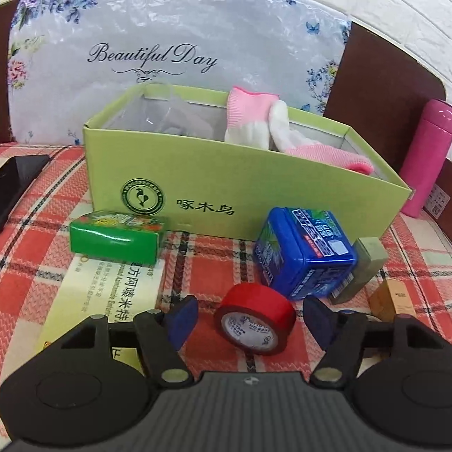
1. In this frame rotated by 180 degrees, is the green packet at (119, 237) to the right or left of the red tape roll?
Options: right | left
right
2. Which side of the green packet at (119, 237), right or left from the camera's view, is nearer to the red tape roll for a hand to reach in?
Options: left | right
right
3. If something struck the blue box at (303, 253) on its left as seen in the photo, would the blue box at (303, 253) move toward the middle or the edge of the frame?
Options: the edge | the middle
the edge
